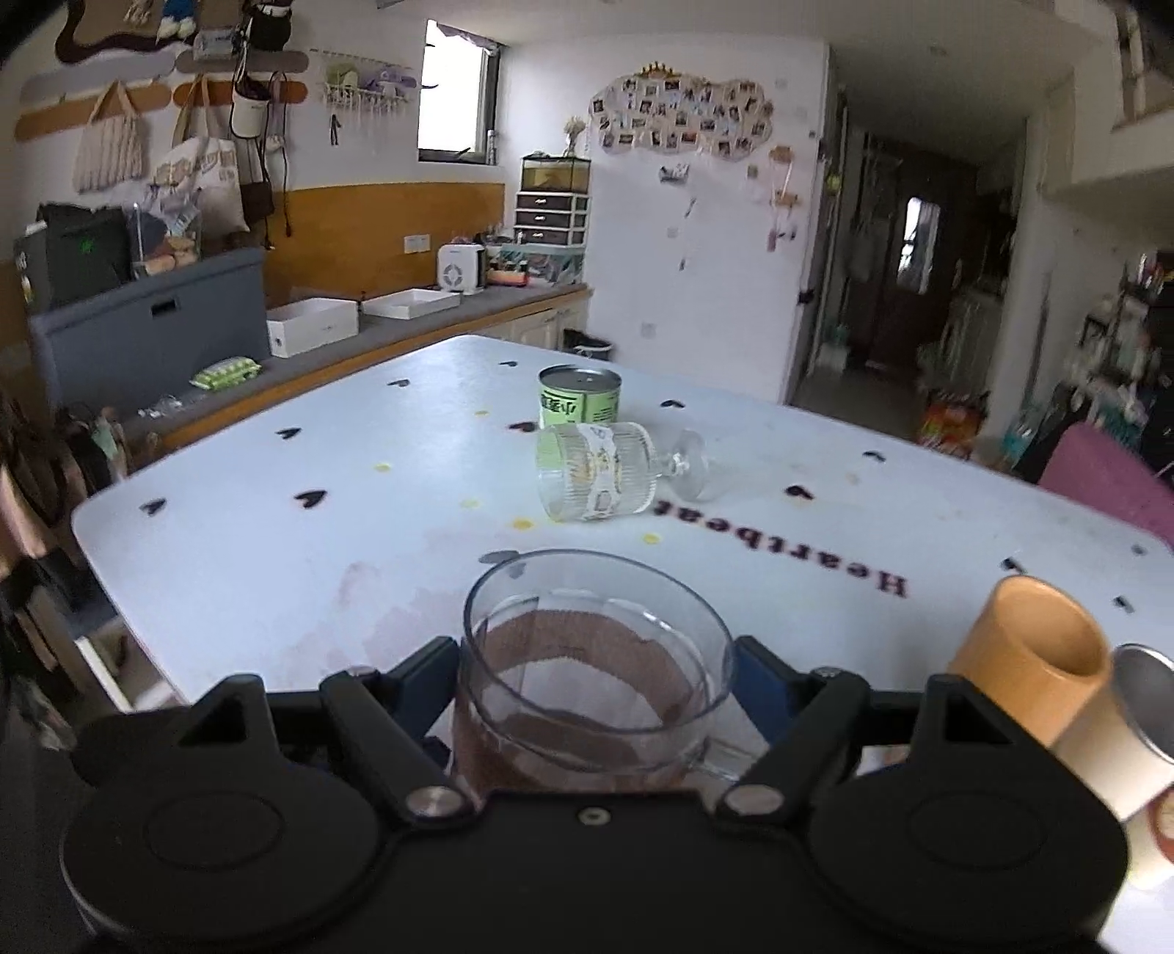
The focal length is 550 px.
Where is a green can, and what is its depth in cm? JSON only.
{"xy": [580, 395], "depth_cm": 45.0}
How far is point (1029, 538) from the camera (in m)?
0.452
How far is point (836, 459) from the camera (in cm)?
56.8
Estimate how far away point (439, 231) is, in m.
2.377
